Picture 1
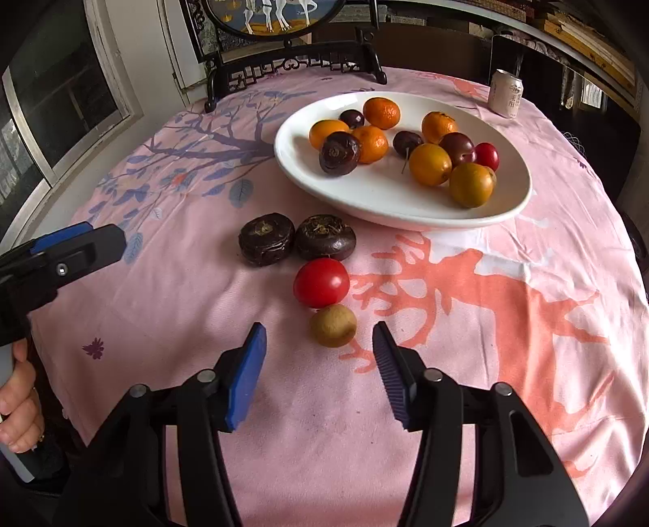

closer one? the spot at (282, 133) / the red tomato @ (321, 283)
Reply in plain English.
It's the red tomato @ (321, 283).
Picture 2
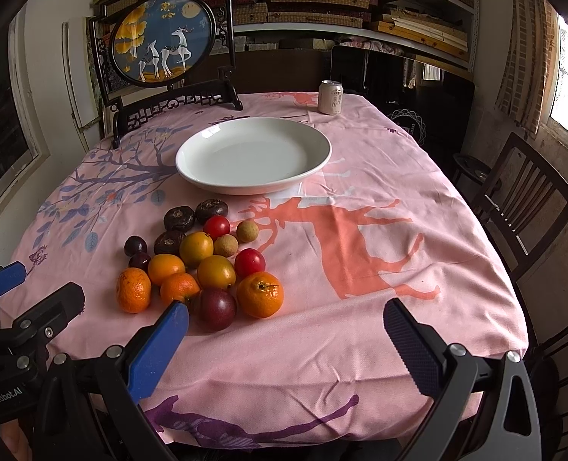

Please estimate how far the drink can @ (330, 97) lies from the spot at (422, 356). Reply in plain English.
Straight line: 0.614 m.
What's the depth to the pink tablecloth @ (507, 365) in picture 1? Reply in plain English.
About 0.113 m from the camera.
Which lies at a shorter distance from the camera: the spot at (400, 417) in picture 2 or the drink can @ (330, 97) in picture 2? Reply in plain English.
Looks like the spot at (400, 417) in picture 2.
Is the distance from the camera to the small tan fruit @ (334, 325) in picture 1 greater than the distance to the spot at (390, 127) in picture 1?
no
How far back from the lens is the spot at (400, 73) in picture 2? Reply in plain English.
That's 1.962 m.
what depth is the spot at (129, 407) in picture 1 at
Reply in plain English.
0.053 m, roughly.
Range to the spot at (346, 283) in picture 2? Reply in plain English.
Close to 0.227 m.
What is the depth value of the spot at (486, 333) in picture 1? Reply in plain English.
0.128 m or so.
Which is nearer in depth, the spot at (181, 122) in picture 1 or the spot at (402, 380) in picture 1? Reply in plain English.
The spot at (402, 380) in picture 1, I think.
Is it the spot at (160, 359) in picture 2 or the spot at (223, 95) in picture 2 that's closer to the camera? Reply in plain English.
Should be the spot at (160, 359) in picture 2.
